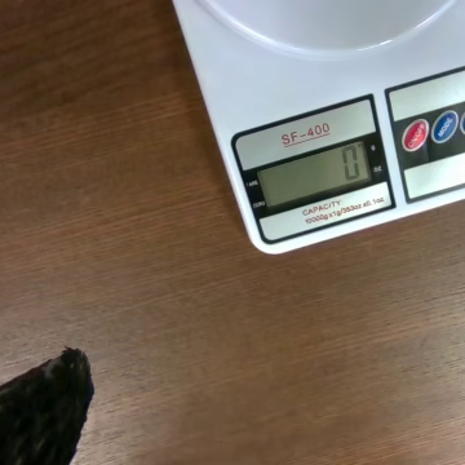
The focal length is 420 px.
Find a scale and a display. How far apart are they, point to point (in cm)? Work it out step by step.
Scale: at (373, 94), depth ≈ 19.1 cm
Display: at (333, 168), depth ≈ 20.0 cm
Difference in the image plane ≈ 3.7 cm
Depth difference = 20.0 - 19.1 = 0.9 cm
Distance = √(difference in the image plane² + depth difference²) = √(3.7² + 0.9²) = 3.8 cm
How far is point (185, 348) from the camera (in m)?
0.233
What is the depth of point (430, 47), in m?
0.187
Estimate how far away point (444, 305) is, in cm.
23.7
